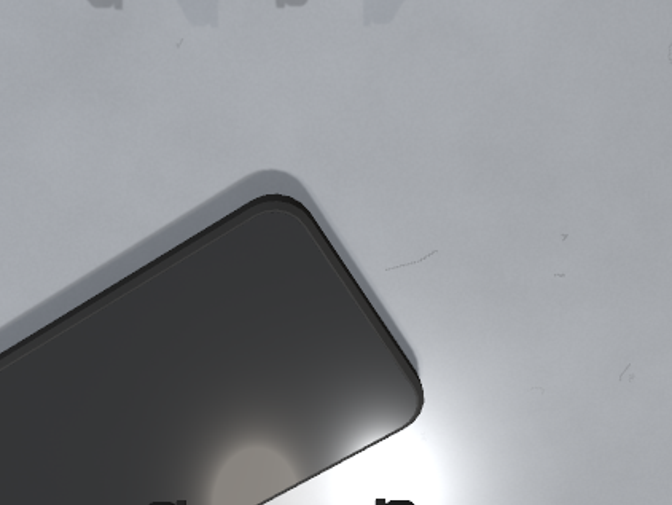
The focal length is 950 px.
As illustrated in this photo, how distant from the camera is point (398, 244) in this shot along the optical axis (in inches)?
8.93

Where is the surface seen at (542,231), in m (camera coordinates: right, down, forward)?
(0.048, -0.005, 0.228)

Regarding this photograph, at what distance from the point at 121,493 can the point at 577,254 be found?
12.7 cm

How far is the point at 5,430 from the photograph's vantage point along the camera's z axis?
0.23 m

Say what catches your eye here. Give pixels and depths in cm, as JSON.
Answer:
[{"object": "phone", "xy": [134, 414], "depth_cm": 23.1}]

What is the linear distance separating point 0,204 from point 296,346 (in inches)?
3.02

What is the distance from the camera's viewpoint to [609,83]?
21.5cm

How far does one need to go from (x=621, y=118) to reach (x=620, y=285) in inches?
1.64

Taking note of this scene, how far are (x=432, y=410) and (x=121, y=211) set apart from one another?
0.09 meters

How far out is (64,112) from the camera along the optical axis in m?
0.21

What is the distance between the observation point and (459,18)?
0.21 meters

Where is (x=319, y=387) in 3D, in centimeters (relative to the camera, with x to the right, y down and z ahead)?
(-0.4, 3.3, 23.1)

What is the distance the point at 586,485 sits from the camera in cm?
25.6

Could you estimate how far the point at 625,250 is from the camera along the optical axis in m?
0.23

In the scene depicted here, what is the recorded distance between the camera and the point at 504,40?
210mm
